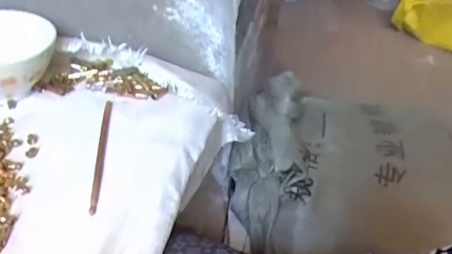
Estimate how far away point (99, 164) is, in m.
0.484
